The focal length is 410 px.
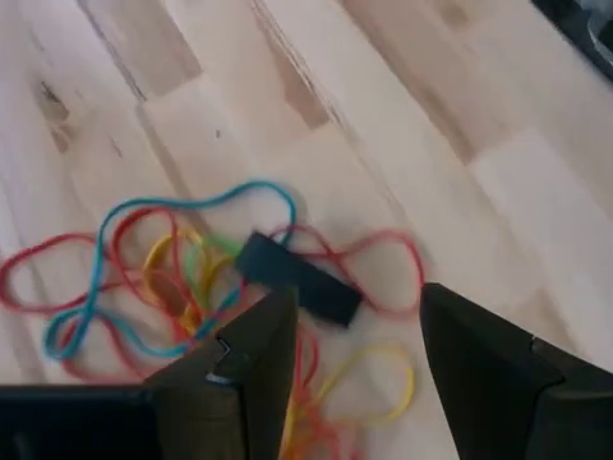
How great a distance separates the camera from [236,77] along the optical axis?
0.755ft

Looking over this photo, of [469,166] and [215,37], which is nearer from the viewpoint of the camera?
[469,166]

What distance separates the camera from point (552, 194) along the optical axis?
0.195m

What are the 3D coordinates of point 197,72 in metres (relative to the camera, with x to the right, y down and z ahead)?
(-0.060, -0.088, 0.233)

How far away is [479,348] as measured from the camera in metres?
0.072

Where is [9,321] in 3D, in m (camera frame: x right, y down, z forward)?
(-0.138, 0.043, 0.199)

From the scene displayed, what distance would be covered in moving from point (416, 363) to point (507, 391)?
0.119 m

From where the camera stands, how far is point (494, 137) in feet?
0.678

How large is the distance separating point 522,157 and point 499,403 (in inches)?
6.69

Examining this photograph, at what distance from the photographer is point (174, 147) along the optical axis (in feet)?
0.722

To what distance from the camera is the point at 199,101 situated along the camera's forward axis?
0.227 meters

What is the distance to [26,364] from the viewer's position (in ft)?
0.631

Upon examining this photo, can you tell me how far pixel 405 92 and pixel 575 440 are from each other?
0.649ft

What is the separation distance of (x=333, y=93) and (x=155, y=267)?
0.418 ft

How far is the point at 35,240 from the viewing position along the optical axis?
21.1cm

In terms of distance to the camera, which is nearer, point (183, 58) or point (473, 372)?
point (473, 372)

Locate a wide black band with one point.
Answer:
(299, 277)

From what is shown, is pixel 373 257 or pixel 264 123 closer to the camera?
pixel 373 257
